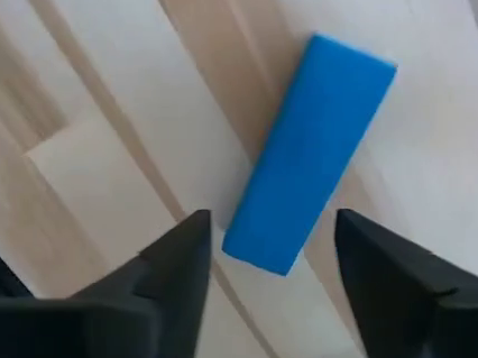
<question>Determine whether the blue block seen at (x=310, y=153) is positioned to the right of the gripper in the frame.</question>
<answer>Yes</answer>
